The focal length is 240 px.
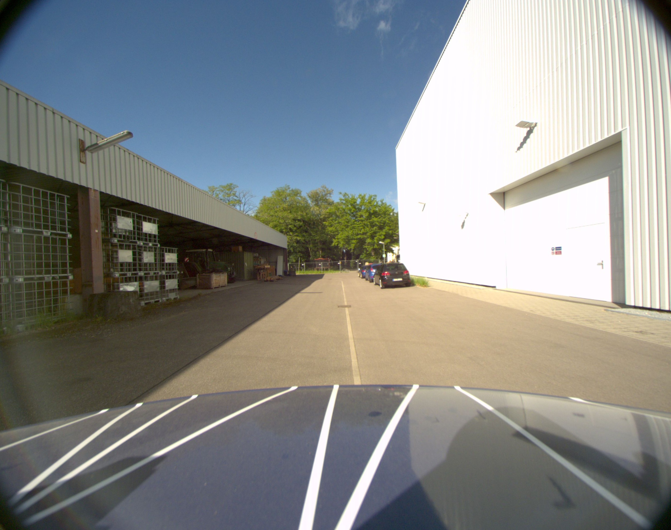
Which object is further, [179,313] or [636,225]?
[179,313]

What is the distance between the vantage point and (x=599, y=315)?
5.96 m

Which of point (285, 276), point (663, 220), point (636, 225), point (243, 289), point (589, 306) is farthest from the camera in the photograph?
point (285, 276)

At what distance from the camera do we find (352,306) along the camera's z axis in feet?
31.1

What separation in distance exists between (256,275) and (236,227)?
943 centimetres

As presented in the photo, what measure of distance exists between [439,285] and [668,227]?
9455 mm

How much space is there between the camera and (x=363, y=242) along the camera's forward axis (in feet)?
148

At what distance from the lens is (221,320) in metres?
7.14

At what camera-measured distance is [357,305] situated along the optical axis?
32.4ft

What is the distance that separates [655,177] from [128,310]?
44.5 feet

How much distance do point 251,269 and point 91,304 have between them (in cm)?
1798

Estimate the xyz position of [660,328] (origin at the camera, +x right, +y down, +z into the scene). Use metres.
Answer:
(6.45, 1.21, 4.70)

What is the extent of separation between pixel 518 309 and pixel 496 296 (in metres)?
2.96

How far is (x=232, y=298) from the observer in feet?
38.7

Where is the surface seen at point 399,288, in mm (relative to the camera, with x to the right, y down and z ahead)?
(3781, 1257, 14324)

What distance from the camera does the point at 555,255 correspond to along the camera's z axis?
8.31 metres

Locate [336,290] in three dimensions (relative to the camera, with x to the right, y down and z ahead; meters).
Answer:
(0.01, 1.50, 15.52)

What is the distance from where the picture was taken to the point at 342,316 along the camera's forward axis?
7.91m

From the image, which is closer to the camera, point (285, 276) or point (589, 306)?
point (589, 306)

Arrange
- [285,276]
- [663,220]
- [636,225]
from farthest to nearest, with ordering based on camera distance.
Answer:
[285,276] → [636,225] → [663,220]

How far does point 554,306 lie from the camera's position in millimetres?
7311

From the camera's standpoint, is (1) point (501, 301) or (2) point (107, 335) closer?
(2) point (107, 335)

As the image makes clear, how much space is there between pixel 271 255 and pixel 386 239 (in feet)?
64.8
